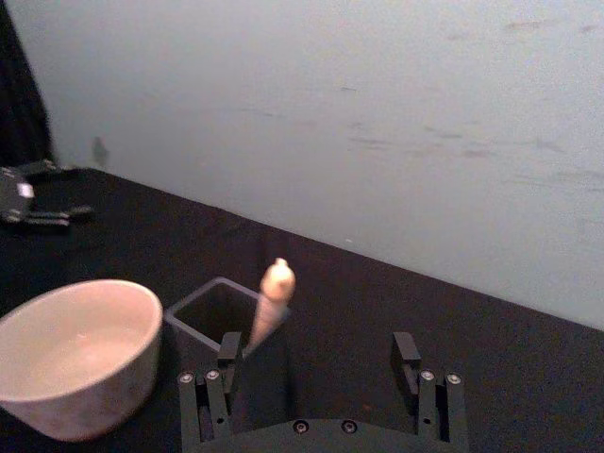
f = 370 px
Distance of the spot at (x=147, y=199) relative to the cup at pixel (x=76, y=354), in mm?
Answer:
404 millimeters
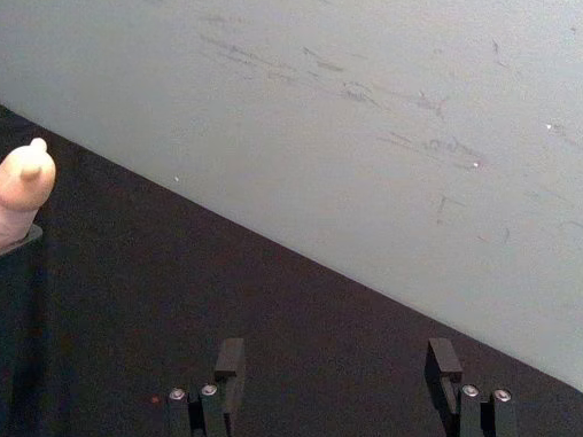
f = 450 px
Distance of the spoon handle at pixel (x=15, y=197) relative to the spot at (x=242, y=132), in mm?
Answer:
303 millimeters
